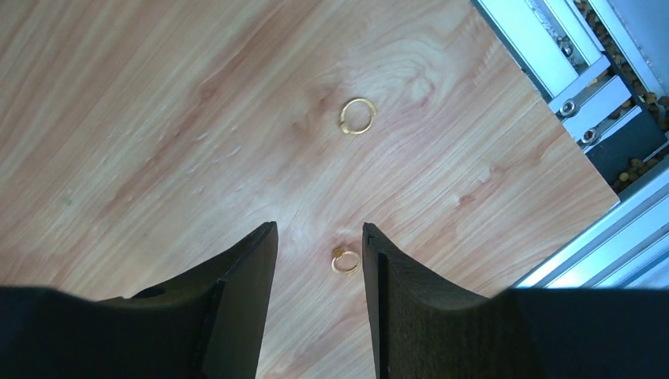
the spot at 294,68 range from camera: 20.4 centimetres
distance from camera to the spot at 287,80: 20.7 centimetres
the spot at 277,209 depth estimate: 23.5 centimetres
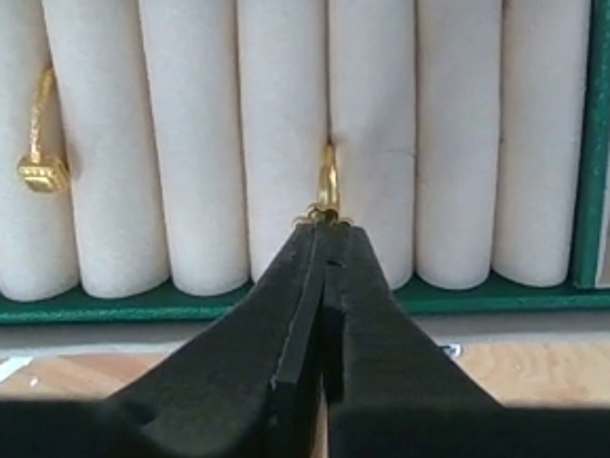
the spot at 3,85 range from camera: 15.9 centimetres
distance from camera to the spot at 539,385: 24.9 centimetres
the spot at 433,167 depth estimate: 16.3 centimetres
